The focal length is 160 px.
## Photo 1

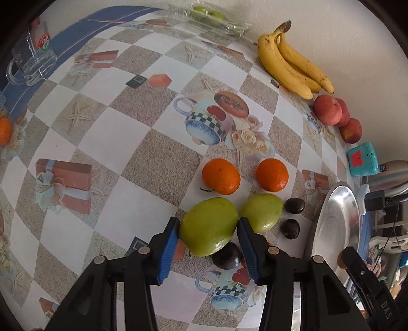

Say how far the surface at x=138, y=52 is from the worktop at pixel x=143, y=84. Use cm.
8.0

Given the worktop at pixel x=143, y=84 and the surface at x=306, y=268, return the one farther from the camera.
worktop at pixel x=143, y=84

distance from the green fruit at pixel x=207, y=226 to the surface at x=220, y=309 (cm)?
12.2

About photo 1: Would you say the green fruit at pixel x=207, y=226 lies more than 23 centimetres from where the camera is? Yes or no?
No

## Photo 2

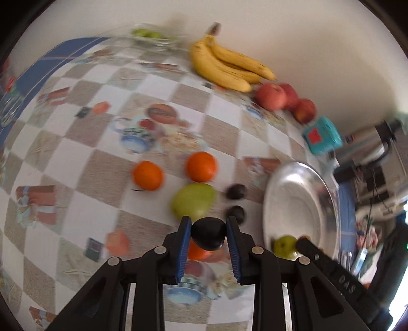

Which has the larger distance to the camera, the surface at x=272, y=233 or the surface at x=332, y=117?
surface at x=332, y=117

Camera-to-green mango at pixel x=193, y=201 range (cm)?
15.9

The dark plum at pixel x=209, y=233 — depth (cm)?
10.7

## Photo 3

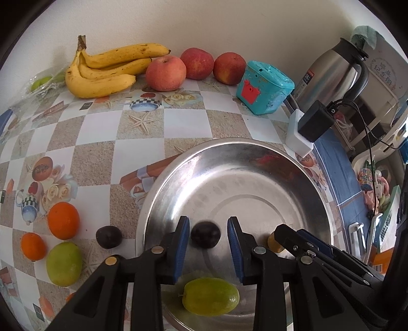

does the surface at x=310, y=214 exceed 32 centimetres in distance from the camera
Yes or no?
No

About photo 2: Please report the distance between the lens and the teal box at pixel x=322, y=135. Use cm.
30.7

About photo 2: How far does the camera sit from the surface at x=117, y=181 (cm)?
16.7

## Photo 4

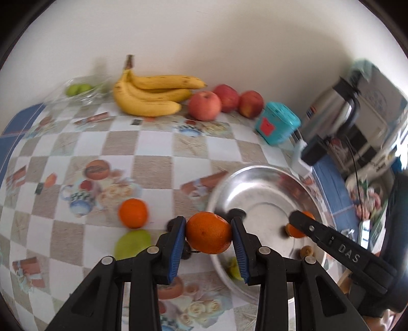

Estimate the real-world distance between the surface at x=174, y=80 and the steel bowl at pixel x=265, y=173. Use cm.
28.7

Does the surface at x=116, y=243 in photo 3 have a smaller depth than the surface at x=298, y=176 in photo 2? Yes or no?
Yes

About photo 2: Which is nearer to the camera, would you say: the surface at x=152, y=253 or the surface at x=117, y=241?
surface at x=152, y=253

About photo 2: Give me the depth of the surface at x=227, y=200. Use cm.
21.1

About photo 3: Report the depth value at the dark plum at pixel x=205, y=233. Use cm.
13.7

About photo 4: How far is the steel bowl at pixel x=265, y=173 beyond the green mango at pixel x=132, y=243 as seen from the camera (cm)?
12.3

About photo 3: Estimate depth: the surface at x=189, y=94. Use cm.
25.2

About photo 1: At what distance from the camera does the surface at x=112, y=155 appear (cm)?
13.9

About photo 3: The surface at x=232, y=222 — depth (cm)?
10.8

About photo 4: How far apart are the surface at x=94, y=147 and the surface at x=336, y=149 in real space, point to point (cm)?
79.0

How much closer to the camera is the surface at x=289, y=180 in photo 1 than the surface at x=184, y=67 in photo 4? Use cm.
14.3

